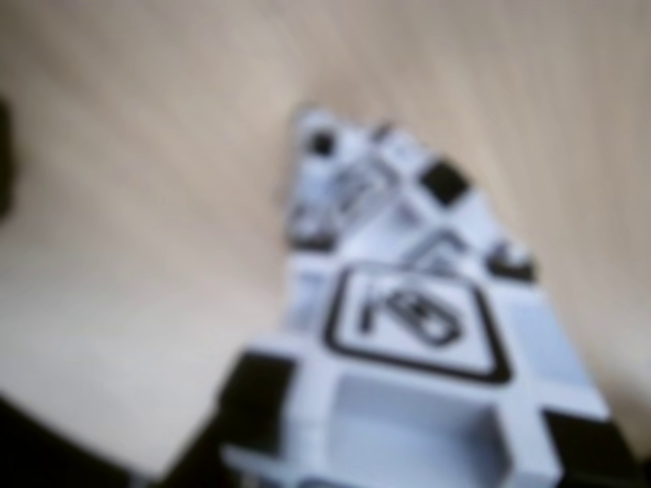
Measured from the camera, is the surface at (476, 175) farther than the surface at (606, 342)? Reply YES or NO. NO
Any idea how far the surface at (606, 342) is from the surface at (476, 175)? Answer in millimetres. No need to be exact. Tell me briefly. Estimated: 169 millimetres.
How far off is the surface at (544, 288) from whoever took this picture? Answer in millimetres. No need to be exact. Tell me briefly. Close to 176 millimetres.
